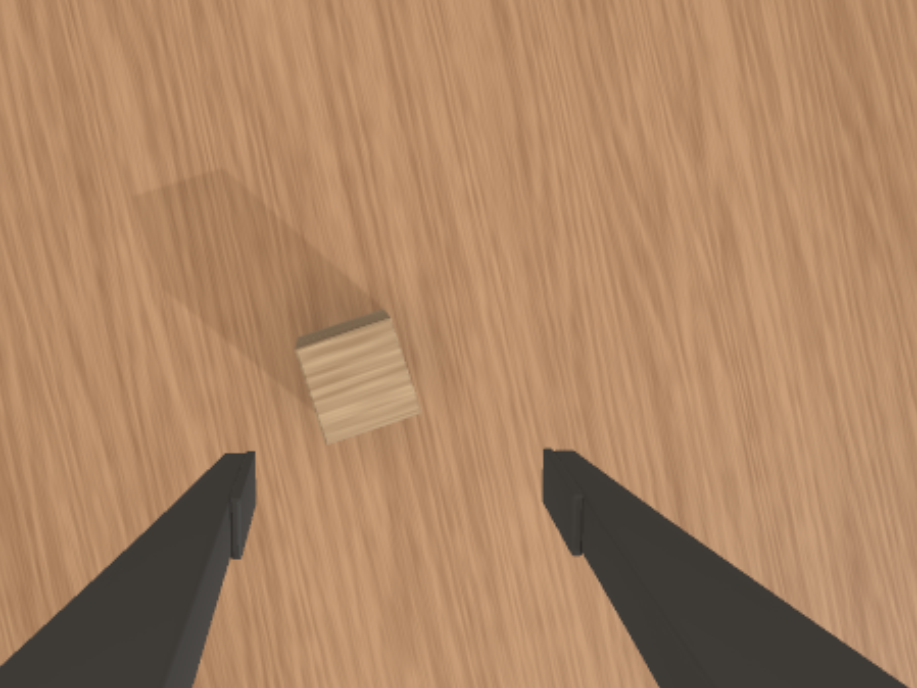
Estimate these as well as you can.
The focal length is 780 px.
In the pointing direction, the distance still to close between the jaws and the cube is 18.5 cm.
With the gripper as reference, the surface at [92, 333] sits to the left.
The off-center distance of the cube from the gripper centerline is 0.8 cm left.
